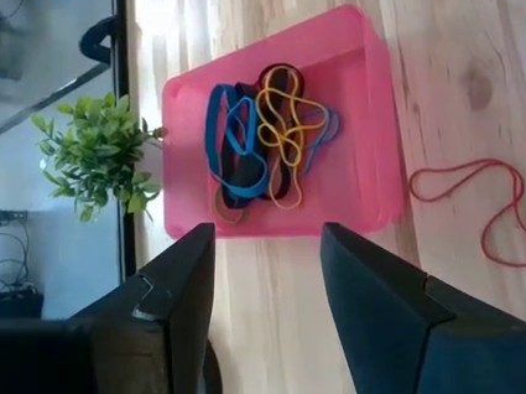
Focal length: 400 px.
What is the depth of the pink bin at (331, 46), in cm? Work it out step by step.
Real span: about 20.0 cm
Opposite edges: (272, 36), (286, 235)
Apparent span = sqrt((286 - 272)^2 + (235 - 36)^2) = 199 px
Depth = focal length * real span / apparent span = 400 * 20.0 / 199 = 40.2 cm
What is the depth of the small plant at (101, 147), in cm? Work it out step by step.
Real span: about 11.8 cm
Opposite edges: (90, 97), (112, 194)
Apparent span = sqrt((112 - 90)^2 + (194 - 97)^2) = 99 px
Depth = focal length * real span / apparent span = 400 * 11.8 / 99 = 47.7 cm
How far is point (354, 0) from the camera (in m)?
0.390
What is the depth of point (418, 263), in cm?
33.2
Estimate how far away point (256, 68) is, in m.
0.431
